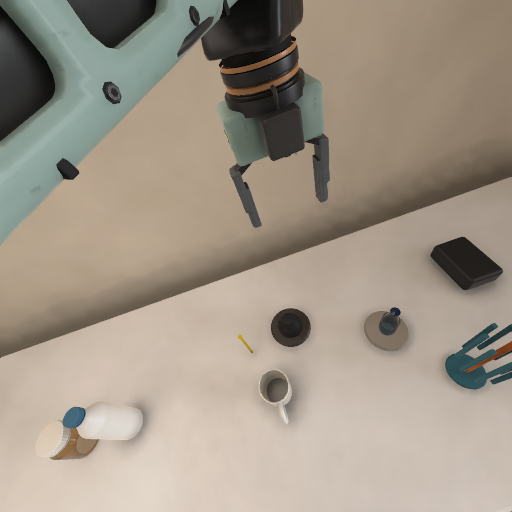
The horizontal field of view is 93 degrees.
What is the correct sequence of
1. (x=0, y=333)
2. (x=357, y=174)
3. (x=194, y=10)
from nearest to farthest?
(x=194, y=10)
(x=357, y=174)
(x=0, y=333)

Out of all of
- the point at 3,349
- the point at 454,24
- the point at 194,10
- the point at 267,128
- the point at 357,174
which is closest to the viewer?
the point at 194,10

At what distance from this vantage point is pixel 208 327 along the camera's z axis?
28.63 inches

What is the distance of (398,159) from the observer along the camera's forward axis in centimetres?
81.0

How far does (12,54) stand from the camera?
0.063 meters

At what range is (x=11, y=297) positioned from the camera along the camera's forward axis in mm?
827

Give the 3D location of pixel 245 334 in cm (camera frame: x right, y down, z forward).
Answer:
(-3.0, 22.2, 68.8)

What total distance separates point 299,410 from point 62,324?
1.002m

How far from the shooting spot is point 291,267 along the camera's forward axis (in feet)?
2.591

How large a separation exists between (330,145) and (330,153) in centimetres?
2.5

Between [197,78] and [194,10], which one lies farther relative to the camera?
[197,78]

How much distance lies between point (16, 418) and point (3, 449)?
69 millimetres

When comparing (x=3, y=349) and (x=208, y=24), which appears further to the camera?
(x=3, y=349)

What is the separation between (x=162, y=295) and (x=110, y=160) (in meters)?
0.592

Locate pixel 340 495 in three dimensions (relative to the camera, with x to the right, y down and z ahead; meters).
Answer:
(0.159, 0.449, 0.457)

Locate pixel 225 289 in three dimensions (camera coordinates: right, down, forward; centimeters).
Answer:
(-10.0, 10.9, 79.6)

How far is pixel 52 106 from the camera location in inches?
2.57

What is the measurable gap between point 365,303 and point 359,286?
5.4 cm

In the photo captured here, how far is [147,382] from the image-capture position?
2.193ft

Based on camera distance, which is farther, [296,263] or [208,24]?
[296,263]

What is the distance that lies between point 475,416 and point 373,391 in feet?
0.600

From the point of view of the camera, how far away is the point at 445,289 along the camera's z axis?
0.640m

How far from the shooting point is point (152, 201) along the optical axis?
69.7 cm
